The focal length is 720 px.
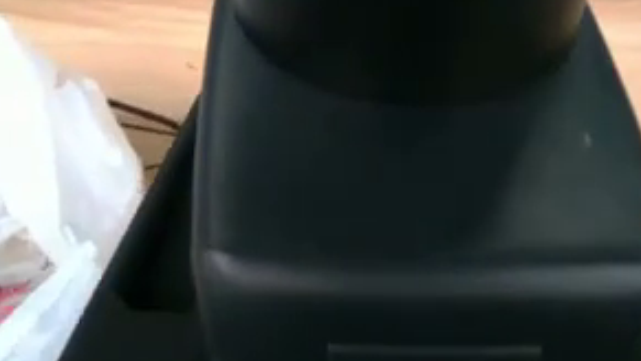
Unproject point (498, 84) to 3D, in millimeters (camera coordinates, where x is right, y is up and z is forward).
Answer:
(16, 9, 65)

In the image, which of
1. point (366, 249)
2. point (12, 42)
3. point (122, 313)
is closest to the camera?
point (366, 249)

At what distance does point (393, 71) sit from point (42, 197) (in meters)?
0.32

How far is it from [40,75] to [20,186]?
0.06 meters

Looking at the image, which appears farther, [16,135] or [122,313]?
[16,135]

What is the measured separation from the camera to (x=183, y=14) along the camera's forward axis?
51.4 centimetres

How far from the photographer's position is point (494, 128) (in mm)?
64

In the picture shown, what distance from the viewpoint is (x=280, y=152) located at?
6.1 centimetres

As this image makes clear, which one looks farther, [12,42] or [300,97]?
[12,42]

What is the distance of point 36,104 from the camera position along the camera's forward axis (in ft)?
1.10

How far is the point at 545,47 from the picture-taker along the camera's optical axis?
65 mm

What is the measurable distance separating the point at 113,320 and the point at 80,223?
0.23 metres

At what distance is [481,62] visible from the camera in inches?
2.48

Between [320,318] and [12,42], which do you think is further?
[12,42]

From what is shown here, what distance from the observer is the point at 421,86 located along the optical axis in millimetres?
64

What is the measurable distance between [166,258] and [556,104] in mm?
46

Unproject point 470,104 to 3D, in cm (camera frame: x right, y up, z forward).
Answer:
(1.4, 0.7, 6.6)

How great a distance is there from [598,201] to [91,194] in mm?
285

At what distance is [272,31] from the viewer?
0.218ft

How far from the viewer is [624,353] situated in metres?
0.06

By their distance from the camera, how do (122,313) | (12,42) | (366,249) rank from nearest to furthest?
(366,249) → (122,313) → (12,42)

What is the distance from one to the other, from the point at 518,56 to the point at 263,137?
0.080 feet

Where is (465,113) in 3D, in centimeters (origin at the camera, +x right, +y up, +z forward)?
(1.3, 0.6, 6.5)
